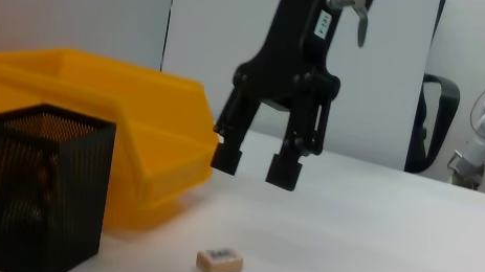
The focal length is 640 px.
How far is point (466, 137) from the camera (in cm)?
252.8
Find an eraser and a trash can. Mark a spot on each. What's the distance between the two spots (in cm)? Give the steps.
Eraser: at (219, 259), depth ≈ 51.3 cm
Trash can: at (112, 112), depth ≈ 54.0 cm
Offset across the image ≈ 14.7 cm
Depth offset = 54.0 - 51.3 = 2.7 cm
Straight-line distance = √(offset across the image² + depth offset²) = √(14.7² + 2.7²) = 14.9 cm
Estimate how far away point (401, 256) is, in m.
0.608
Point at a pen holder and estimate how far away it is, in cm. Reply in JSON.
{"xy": [39, 207], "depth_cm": 44.7}
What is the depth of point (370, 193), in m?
0.773
